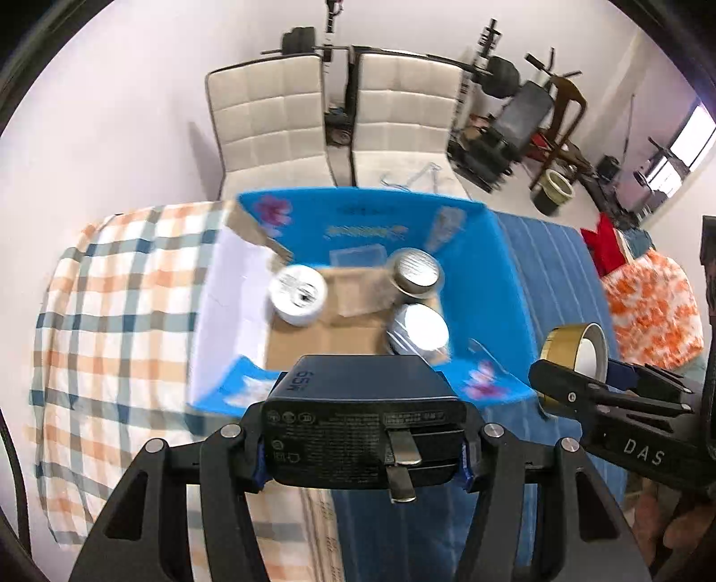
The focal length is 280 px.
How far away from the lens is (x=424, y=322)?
325 millimetres

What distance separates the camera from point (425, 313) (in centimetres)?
33.0

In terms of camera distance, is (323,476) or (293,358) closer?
(323,476)

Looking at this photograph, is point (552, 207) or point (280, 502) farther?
point (552, 207)

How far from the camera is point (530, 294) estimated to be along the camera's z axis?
401 millimetres

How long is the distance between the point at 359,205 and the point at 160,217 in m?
0.390

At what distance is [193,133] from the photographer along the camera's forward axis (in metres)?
0.789

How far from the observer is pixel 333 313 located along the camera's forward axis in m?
0.359

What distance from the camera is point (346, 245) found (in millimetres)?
364

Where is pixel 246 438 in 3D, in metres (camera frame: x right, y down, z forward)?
(-0.034, 0.041, 0.072)

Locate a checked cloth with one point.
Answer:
[112, 291]

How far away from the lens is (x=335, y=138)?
5.166 ft

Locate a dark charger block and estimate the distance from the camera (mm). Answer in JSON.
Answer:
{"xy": [363, 403], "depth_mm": 68}

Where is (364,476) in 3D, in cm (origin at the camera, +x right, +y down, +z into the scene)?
(0.1, 4.9, 6.8)

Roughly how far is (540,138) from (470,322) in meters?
2.090

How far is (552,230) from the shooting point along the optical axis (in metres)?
0.474

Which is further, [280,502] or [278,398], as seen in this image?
[280,502]

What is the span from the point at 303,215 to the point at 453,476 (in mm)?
319

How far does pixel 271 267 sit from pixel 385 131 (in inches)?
33.01
